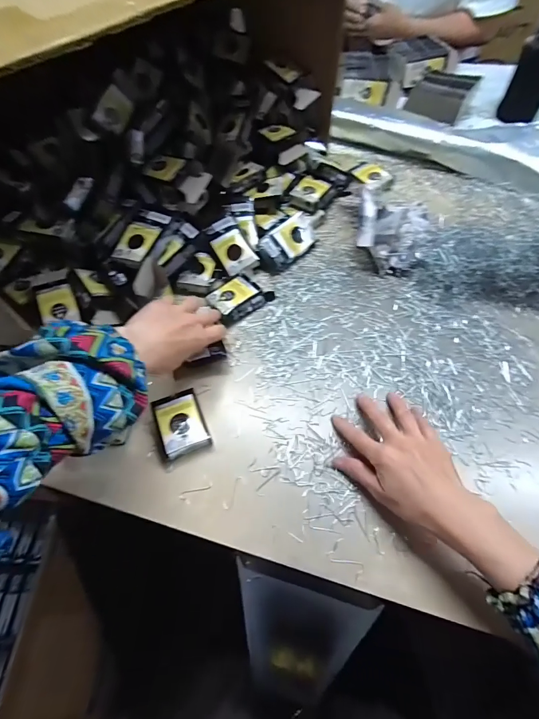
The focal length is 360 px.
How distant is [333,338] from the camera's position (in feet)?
1.639

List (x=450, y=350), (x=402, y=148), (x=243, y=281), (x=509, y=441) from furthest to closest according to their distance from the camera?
(x=402, y=148)
(x=243, y=281)
(x=450, y=350)
(x=509, y=441)

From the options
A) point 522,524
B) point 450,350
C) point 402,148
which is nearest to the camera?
point 522,524

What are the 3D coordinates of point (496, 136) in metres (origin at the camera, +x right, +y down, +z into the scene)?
(0.411, -0.404, 0.649)

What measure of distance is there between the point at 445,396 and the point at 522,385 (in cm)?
9.6

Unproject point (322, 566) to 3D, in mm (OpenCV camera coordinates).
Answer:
(53, 206, 360)

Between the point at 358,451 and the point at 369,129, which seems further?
the point at 369,129

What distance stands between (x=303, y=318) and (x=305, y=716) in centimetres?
50.2

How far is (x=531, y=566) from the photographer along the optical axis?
0.895 ft

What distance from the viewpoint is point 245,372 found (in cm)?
47.9

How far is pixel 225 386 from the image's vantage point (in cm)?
46.6

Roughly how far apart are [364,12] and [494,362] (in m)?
0.986

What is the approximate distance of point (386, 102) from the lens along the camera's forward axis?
0.781 m

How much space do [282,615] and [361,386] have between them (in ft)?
0.875

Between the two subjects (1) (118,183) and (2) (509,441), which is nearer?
(2) (509,441)

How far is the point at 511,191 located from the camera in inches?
25.59

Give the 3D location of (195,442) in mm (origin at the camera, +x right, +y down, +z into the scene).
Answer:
(-84, 94, 410)

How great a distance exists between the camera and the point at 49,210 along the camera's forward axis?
20.45 inches

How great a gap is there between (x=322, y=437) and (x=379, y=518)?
0.334 ft

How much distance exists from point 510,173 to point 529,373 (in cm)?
40.1

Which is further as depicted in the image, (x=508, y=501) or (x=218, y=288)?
(x=218, y=288)

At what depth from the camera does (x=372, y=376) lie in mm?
465

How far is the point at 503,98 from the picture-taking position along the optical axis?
0.766 meters
